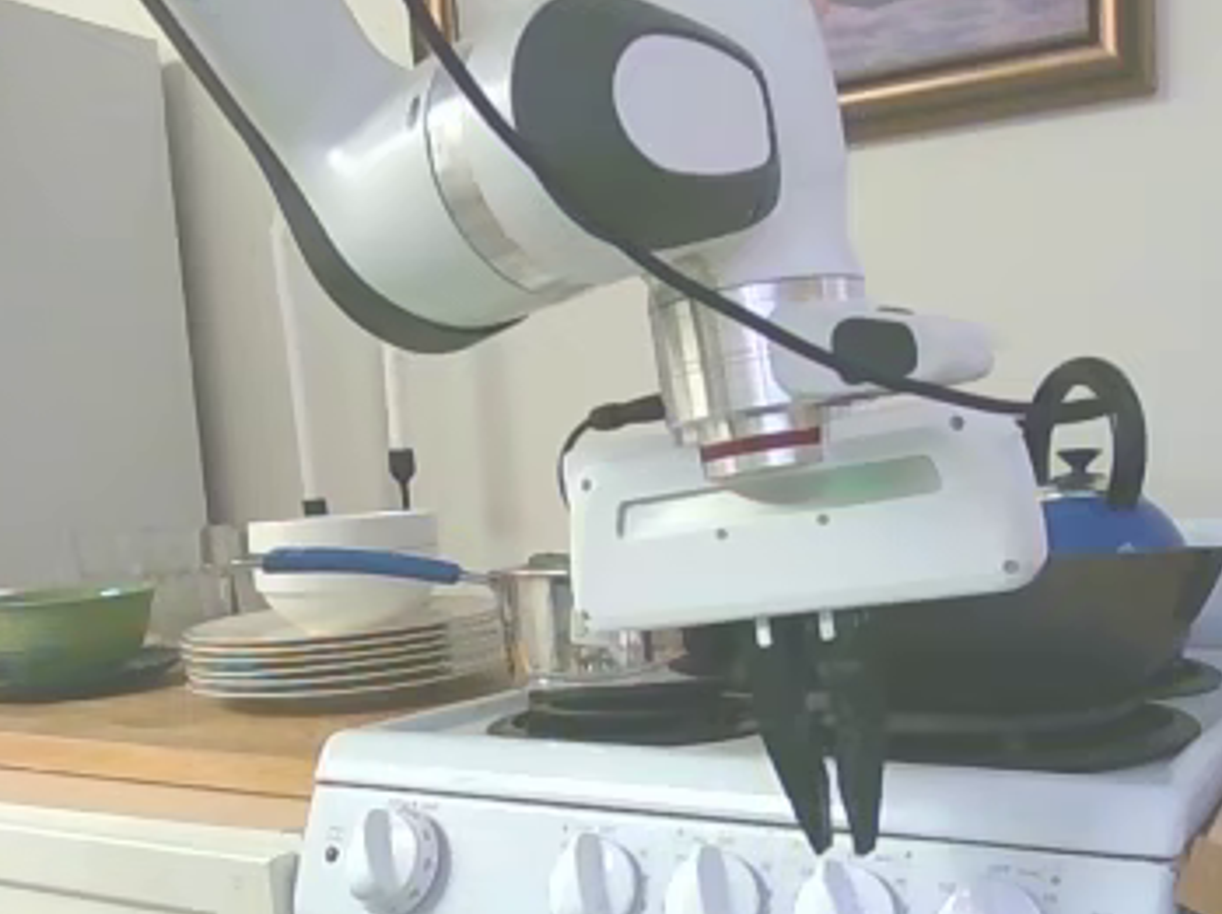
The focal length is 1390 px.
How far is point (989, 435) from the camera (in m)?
0.495
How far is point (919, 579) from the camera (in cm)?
52.0
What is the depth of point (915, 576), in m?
0.520
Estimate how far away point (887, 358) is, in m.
0.498
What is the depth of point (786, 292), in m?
0.510
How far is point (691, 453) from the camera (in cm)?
55.6
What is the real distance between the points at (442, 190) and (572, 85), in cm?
6.1
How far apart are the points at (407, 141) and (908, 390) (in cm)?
19.2
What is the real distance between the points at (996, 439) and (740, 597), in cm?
12.2
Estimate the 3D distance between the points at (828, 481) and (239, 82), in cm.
25.2
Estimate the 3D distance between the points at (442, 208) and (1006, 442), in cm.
21.3
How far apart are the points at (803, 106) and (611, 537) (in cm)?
18.5
